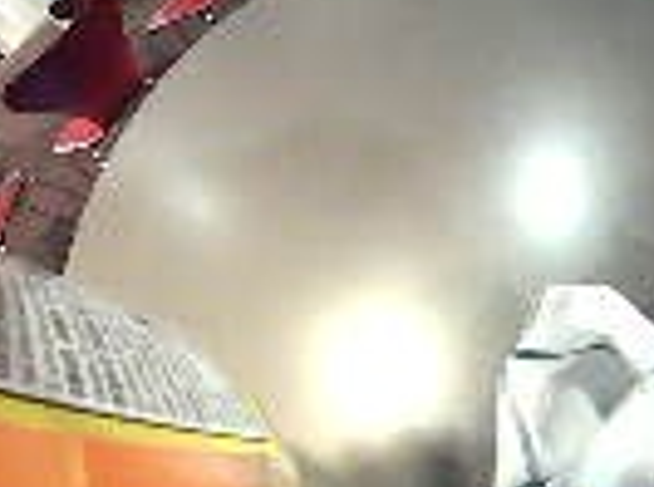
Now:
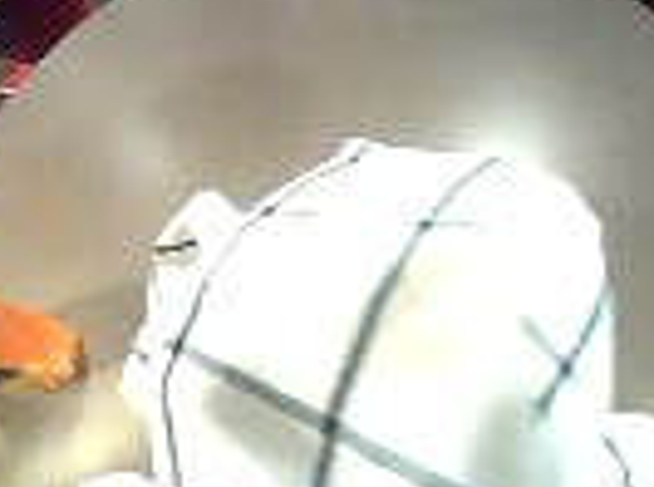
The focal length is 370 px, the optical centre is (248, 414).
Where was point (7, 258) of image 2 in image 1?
[195, 340]
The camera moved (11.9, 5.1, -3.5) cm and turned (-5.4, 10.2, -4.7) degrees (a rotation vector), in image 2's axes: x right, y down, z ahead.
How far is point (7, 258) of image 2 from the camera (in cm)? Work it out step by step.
Same point in image 1: (195, 340)
Lens distortion: too large to triangulate
Depth by eye ~ 23.8 cm
